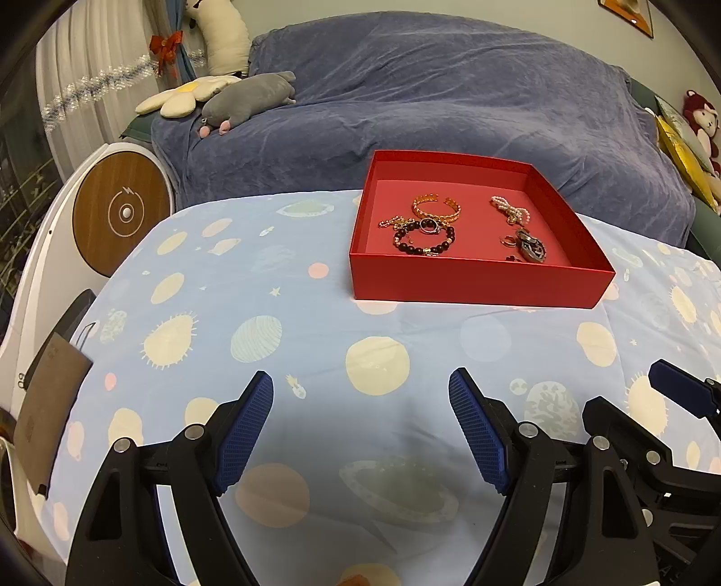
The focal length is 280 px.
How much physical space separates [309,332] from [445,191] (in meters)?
0.28

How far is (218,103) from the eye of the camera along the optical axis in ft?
2.45

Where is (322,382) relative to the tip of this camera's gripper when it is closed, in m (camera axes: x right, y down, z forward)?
(-0.028, 0.021, 0.059)

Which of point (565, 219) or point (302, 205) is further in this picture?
point (302, 205)

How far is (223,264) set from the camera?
0.940 feet

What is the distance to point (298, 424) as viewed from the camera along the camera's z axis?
16.9cm

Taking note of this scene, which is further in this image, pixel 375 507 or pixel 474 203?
pixel 474 203

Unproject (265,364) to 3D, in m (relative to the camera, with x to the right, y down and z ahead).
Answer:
(-0.074, 0.047, 0.201)

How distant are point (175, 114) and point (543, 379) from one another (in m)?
1.28

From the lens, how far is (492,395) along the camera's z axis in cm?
17.1

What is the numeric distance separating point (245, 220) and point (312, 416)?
0.28 meters

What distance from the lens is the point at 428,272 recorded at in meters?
0.20

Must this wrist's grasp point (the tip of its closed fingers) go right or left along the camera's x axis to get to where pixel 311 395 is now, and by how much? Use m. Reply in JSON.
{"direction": "left", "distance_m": 0.035}

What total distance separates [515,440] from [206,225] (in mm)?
430

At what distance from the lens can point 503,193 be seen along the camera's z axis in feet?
1.15

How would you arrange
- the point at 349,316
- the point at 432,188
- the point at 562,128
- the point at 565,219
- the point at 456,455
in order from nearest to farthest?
the point at 456,455 → the point at 349,316 → the point at 565,219 → the point at 432,188 → the point at 562,128

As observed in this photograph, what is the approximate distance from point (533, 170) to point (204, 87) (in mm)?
1207

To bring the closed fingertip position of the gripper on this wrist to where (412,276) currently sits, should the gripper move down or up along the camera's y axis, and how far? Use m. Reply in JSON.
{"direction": "up", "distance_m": 0.055}

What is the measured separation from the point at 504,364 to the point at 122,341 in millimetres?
372

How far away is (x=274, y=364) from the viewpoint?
0.658ft

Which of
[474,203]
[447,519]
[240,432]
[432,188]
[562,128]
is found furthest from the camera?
[562,128]

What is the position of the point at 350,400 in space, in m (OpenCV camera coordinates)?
(-0.008, 0.065, 0.179)

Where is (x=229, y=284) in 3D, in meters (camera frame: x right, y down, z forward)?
(-0.137, -0.019, 0.264)

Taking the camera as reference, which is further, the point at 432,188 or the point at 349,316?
the point at 432,188

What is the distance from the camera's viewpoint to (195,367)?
0.660 feet

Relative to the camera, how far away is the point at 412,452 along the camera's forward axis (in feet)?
0.50

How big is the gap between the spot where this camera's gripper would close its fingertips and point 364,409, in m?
0.06
